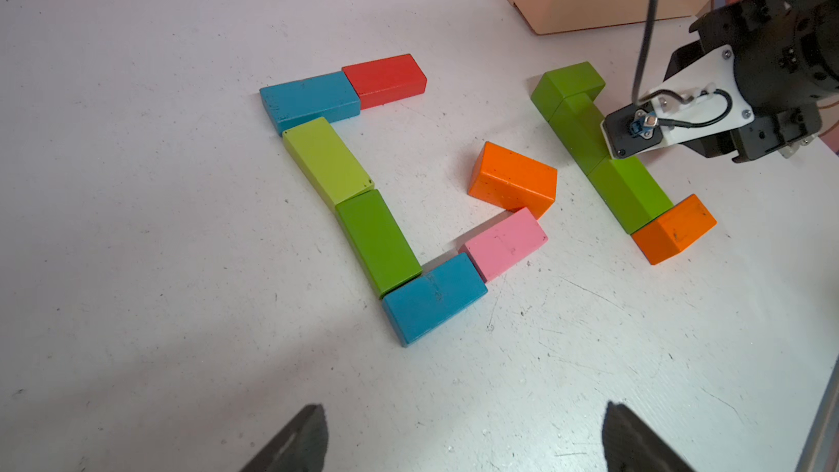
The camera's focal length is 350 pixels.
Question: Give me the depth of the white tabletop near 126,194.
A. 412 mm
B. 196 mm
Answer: B. 196 mm

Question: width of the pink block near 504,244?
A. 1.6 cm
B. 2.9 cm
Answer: B. 2.9 cm

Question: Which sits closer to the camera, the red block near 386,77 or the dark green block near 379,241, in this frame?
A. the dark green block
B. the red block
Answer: A. the dark green block

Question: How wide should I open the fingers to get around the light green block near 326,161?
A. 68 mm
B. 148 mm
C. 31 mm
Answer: C. 31 mm

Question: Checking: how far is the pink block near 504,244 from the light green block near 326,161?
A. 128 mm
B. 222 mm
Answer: A. 128 mm

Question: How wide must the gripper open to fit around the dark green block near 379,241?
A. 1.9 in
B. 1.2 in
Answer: B. 1.2 in

